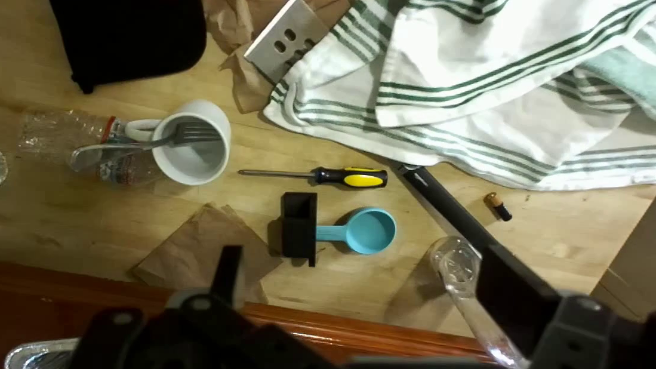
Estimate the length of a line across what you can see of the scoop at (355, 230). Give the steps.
Real size ≈ 11.1 cm
Edge pixels: (316, 230), (396, 230)
Apparent size = 396 − 316 = 80 px
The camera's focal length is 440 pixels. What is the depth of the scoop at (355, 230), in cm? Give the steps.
Depth = focal length × real size ÷ apparent size = 440 × 11.1 ÷ 80 = 61.0 cm
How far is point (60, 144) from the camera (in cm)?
52.8
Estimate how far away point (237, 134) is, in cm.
56.4
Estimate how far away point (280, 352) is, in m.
0.09
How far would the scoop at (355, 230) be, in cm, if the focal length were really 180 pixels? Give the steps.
Depth = focal length × real size ÷ apparent size = 180 × 11.1 ÷ 80 = 25.0 cm
